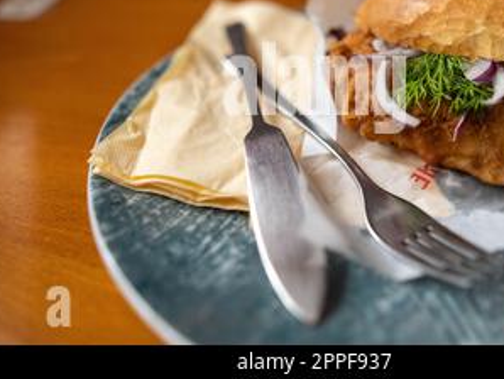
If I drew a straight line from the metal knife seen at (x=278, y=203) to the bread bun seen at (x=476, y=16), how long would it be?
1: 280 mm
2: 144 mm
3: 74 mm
2
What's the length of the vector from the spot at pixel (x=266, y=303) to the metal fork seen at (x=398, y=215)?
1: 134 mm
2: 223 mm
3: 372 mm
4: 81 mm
4
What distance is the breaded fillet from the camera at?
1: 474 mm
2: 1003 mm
1
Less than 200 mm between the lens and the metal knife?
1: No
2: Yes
1
